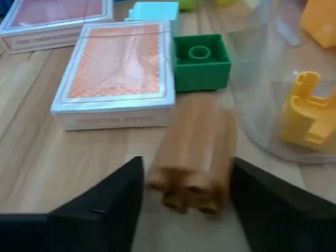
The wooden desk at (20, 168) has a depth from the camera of 12.0 cm.
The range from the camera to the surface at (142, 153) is 12.1 cm.
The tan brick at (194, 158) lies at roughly 9.2 cm from the camera.
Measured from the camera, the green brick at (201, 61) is 13.6 cm away.
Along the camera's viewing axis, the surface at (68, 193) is 11.0 cm out.
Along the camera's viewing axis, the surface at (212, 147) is 9.6 cm out.
